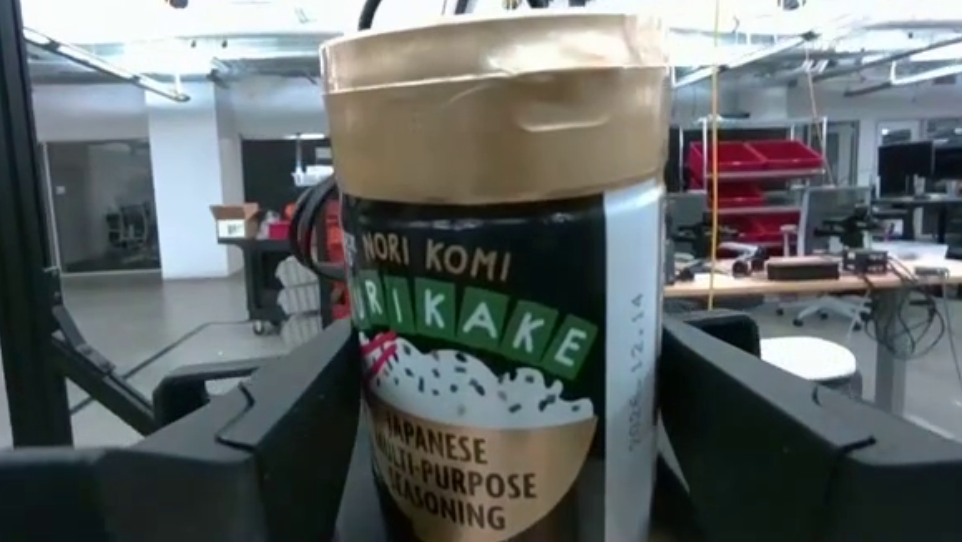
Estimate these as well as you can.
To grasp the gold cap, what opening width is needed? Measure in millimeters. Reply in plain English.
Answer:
Maybe 23 millimeters.
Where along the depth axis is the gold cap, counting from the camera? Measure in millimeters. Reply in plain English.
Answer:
Roughly 68 millimeters from the viewpoint.
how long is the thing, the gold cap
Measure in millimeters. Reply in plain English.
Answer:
51 millimeters end to end.
